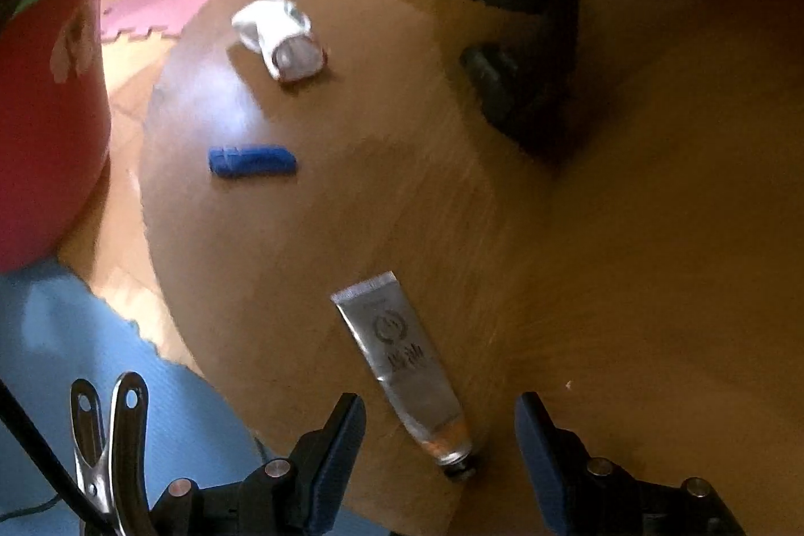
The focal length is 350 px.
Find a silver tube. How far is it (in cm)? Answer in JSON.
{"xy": [399, 366], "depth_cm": 17.8}
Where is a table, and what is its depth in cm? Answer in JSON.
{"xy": [670, 212], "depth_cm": 15.1}
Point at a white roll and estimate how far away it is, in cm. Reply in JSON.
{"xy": [280, 36], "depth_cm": 14.6}
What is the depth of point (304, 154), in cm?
18.4
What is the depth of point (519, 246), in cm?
25.2
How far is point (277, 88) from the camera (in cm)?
18.0
